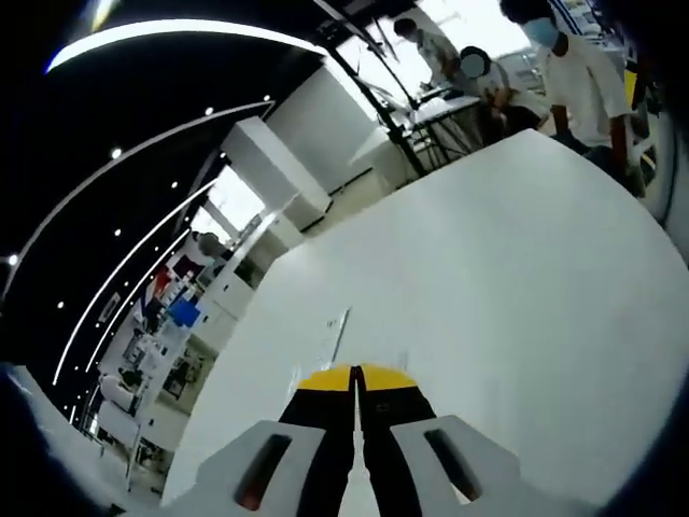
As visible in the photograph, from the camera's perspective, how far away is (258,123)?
3.802 m

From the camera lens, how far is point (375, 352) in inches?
12.50

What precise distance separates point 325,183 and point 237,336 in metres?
4.639

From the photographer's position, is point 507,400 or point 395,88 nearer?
point 507,400

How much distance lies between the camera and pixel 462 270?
12.63 inches

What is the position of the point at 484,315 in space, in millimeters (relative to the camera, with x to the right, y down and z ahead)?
(167, 69, 244)

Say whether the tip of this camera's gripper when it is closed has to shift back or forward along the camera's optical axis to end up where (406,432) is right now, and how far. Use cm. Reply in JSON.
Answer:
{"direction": "back", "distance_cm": 7.3}

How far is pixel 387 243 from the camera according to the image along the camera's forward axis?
0.526 m

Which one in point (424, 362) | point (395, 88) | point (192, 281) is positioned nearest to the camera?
point (424, 362)

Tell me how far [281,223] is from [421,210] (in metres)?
2.729

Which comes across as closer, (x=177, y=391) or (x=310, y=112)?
(x=177, y=391)

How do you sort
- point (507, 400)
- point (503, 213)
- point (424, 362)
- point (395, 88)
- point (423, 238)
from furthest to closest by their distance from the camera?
point (395, 88), point (423, 238), point (503, 213), point (424, 362), point (507, 400)

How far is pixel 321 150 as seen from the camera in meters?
4.410

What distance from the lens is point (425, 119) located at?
60.0cm

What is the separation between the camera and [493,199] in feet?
1.234

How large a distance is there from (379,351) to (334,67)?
15.548 ft

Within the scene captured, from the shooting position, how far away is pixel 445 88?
1158mm

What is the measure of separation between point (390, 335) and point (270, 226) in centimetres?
277.7

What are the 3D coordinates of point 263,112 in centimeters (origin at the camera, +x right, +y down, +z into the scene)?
(-193.9, -323.7, 400.9)

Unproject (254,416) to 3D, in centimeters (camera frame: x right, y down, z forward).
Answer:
(-19.8, 32.2, 35.6)

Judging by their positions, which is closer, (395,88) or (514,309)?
(514,309)

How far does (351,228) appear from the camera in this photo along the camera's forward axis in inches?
29.12

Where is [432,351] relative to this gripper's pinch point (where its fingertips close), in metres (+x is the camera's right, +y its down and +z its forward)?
(0.105, 0.066, 0.135)

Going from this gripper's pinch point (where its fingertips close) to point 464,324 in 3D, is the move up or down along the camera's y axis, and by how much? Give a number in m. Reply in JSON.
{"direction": "down", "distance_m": 0.032}

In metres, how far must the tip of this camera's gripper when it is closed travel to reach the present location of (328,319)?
0.342

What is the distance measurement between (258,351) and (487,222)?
612 mm

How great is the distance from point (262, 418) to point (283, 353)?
0.161 m
